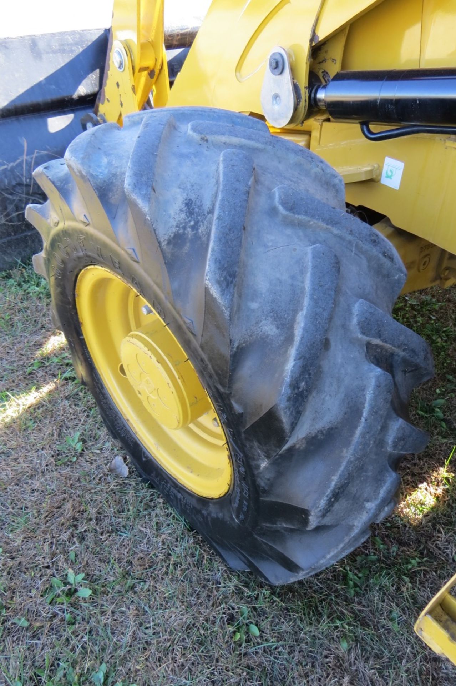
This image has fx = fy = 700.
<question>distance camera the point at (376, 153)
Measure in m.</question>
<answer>1.58 m</answer>
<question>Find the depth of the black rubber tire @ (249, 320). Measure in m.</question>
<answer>1.33 m</answer>
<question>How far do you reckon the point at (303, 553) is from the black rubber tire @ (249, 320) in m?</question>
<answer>0.54 m</answer>
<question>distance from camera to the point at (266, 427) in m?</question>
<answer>1.36 m</answer>
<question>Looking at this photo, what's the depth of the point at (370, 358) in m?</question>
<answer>1.37 m</answer>
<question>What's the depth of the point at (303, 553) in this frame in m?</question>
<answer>1.52 m</answer>
